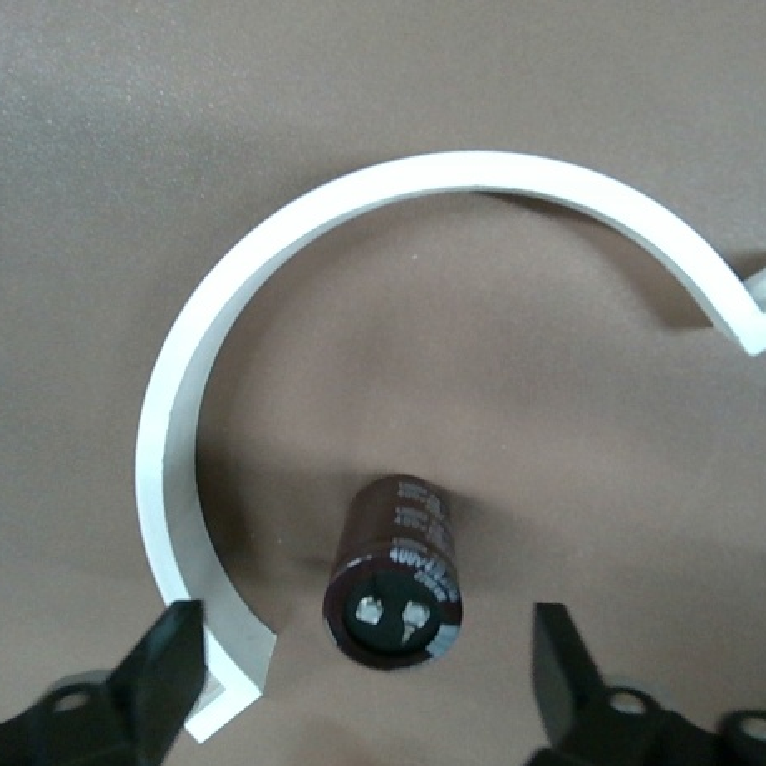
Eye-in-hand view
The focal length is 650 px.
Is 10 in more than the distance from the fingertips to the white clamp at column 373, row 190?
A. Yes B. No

A

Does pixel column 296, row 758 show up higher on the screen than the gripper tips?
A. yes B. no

B

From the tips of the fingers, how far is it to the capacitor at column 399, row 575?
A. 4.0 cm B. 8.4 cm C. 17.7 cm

A

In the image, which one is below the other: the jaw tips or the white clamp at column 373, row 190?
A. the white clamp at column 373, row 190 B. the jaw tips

B

